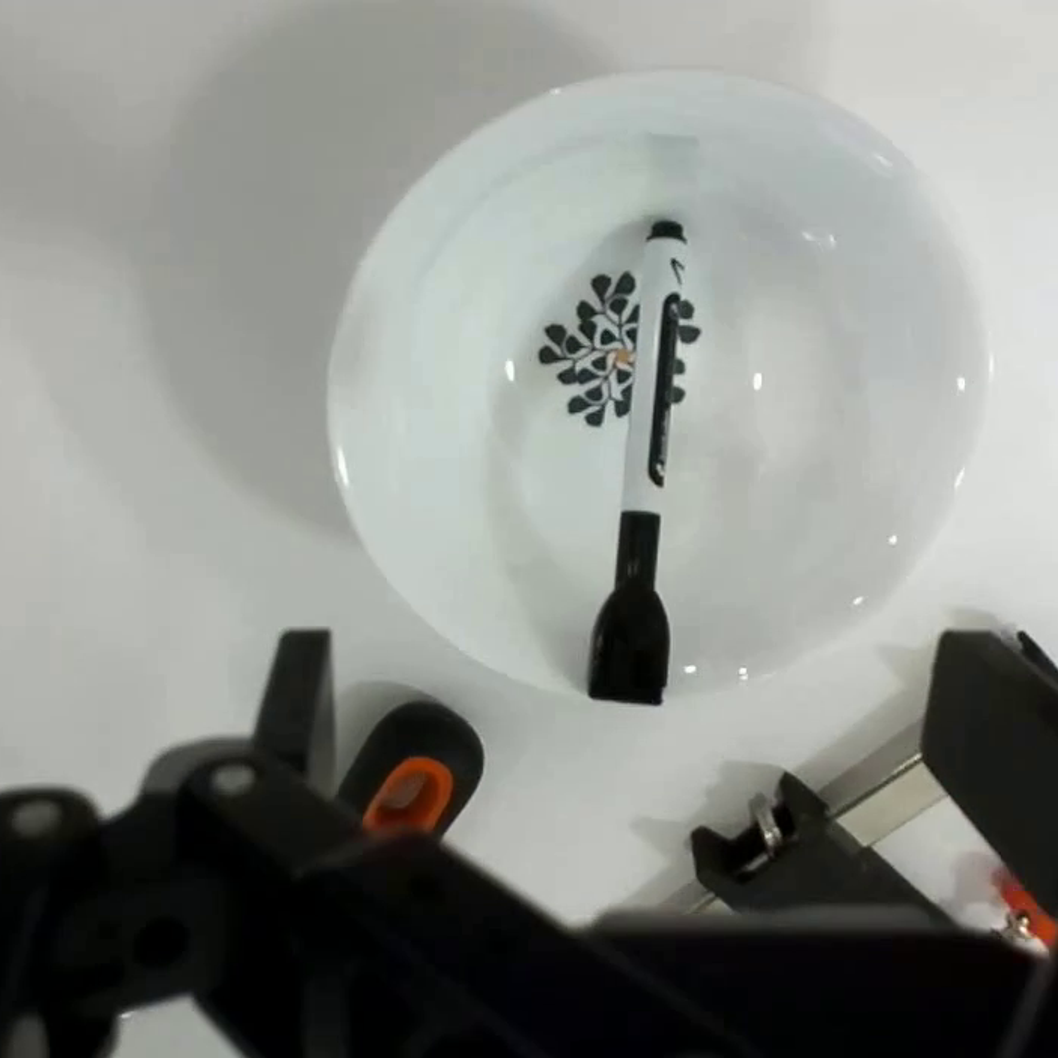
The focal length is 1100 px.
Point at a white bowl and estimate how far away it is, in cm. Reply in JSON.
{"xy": [836, 358], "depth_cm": 30.1}
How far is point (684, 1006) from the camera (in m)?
0.076
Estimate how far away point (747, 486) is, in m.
0.315
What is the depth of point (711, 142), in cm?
25.3
